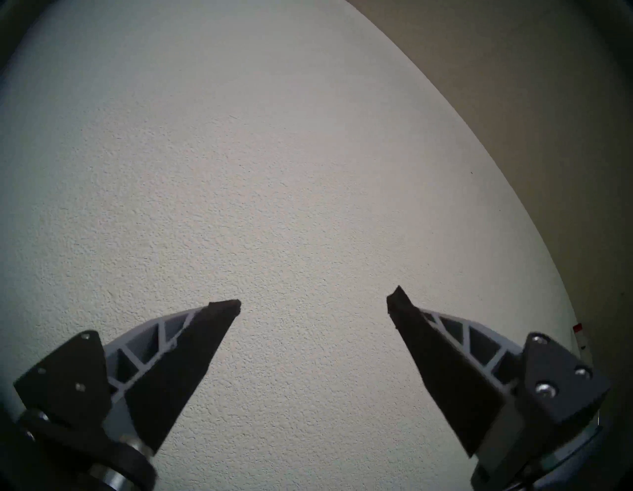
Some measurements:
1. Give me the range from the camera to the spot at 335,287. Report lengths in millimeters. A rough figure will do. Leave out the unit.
302
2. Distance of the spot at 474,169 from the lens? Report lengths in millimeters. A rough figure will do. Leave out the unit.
969
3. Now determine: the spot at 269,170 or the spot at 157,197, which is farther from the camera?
spot at 269,170
